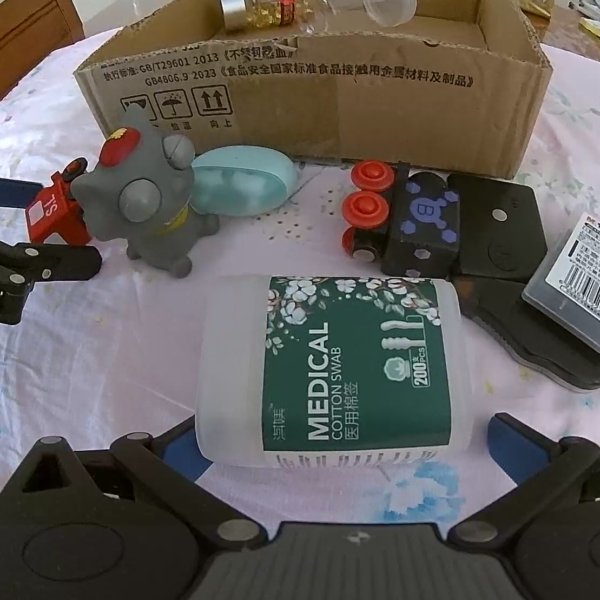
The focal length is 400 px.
Width across the medical cotton swab tub, please. Roughly is fine.
8 centimeters
For the small barcode-labelled box and the medical cotton swab tub, whose distance to the camera is larger?
The small barcode-labelled box
Work out how far the black toy train is from the camera's viewpoint. Roughly is fine.
16 centimeters
What depth would a depth sensor at the camera report for the pale blue case? Roughly is fine.
17 centimeters
